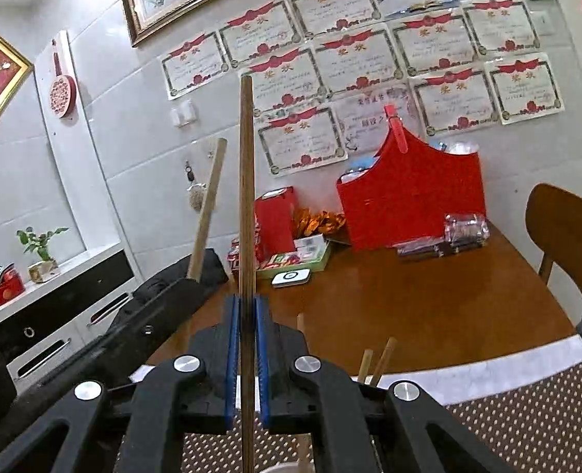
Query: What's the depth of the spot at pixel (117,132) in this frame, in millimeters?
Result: 1223
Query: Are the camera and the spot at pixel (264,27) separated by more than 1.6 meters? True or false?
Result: false
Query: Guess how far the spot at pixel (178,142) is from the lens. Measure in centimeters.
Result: 115.8
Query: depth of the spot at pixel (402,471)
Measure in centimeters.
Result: 5.3
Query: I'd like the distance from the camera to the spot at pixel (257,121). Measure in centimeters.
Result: 104.6
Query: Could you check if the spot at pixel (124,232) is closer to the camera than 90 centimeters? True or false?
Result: false
